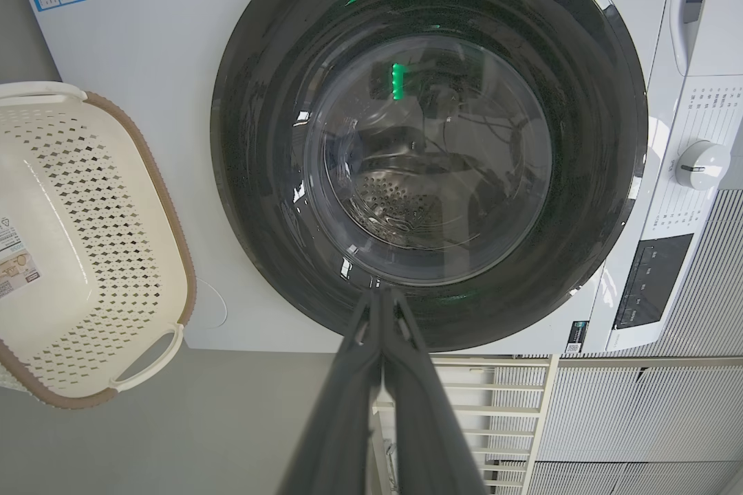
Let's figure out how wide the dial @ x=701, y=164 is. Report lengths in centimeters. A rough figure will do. 5
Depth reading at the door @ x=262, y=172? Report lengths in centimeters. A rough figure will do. 36
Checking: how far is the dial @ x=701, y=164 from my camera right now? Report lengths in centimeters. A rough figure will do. 33
